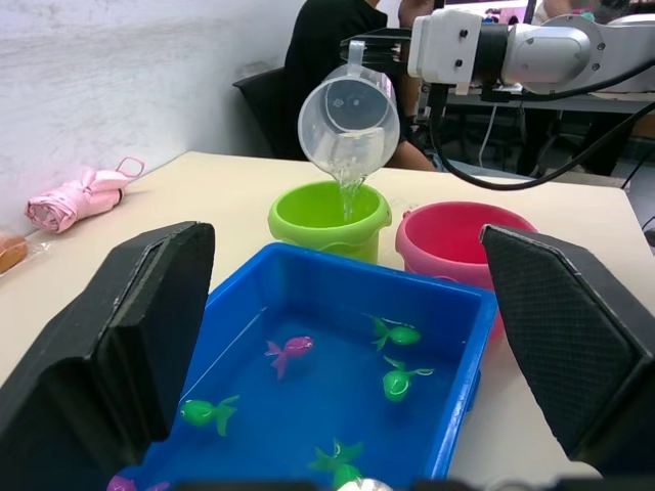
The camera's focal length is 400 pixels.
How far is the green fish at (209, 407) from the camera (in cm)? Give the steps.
Real size ≈ 3.0 cm
Edges: (190, 400), (231, 416)
Size in pixels = √((231 - 190)² + (416 - 400)²) = 44 px
Depth = focal length × real size / size in pixels = 400 × 3.0 / 44 = 27.3 cm
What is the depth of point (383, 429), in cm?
25.6
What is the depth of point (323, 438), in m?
0.253
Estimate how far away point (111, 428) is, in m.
0.063
